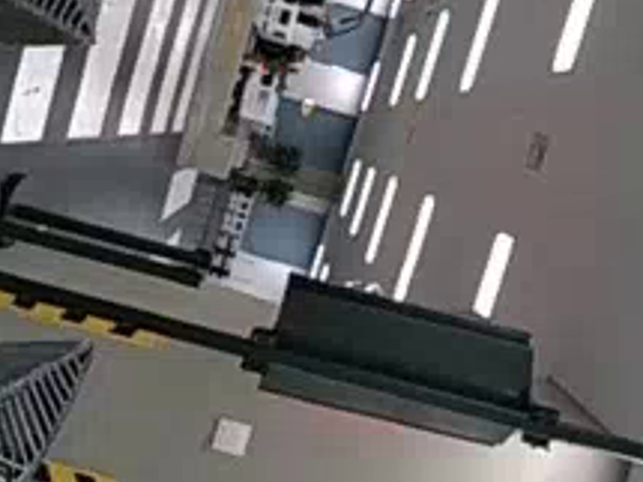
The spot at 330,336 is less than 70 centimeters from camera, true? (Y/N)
N
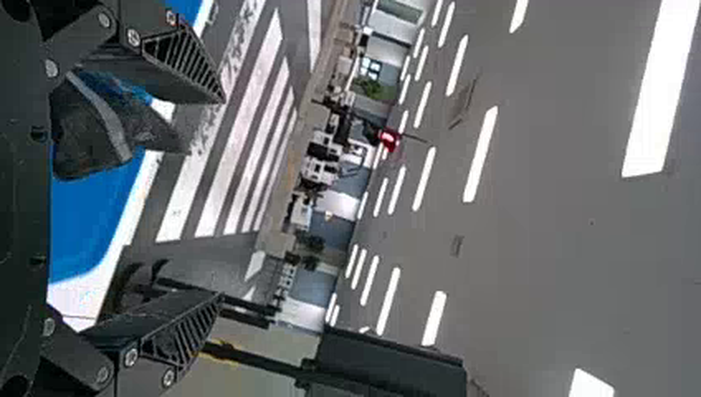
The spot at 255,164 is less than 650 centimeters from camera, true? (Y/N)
Y
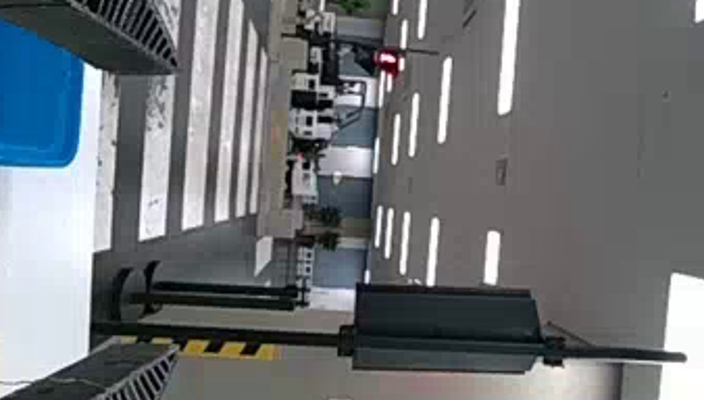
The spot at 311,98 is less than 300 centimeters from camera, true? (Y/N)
N
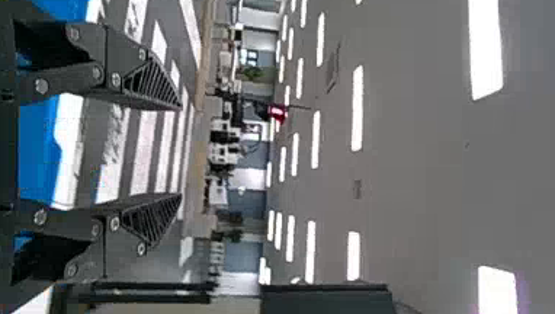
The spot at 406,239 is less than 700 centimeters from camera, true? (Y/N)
Y
